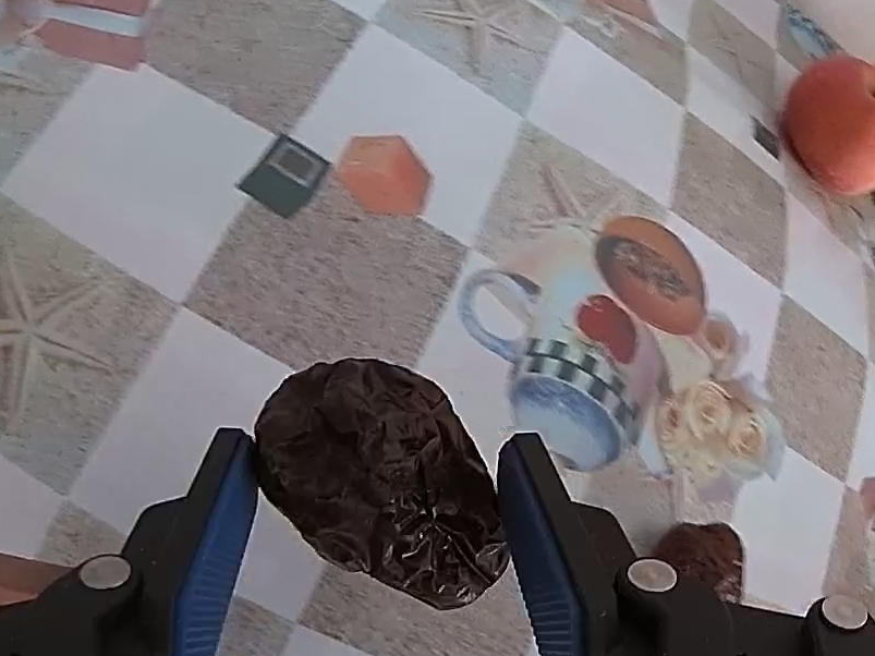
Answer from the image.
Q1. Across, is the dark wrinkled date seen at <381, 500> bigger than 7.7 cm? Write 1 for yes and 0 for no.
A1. 0

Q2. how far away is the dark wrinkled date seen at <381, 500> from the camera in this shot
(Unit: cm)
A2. I'd estimate 9.8 cm.

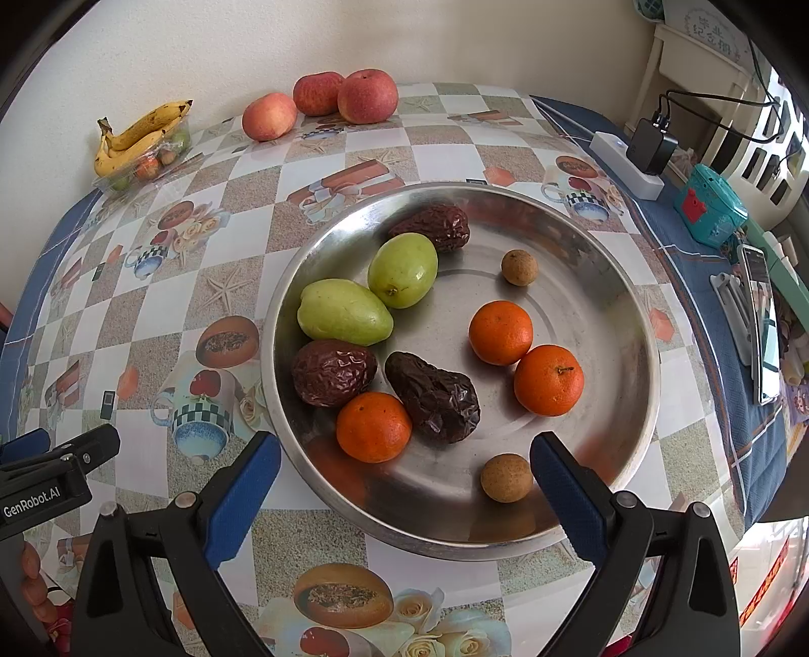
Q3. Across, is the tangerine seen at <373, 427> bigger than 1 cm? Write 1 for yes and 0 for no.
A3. 1

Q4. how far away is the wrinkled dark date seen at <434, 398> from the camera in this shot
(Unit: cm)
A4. I'd estimate 13.0 cm.

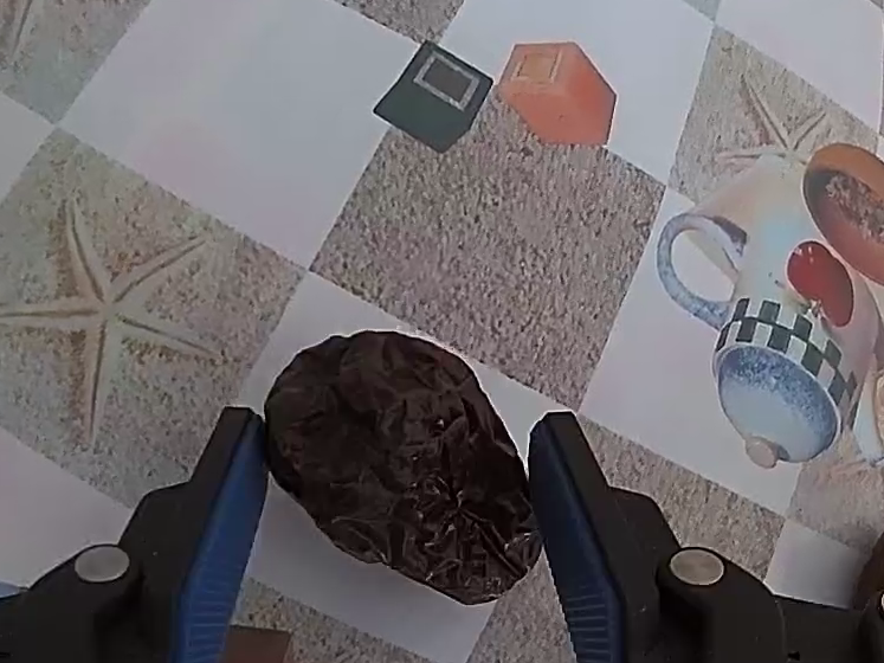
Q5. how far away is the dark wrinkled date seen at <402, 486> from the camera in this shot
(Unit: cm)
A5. I'd estimate 9.8 cm.

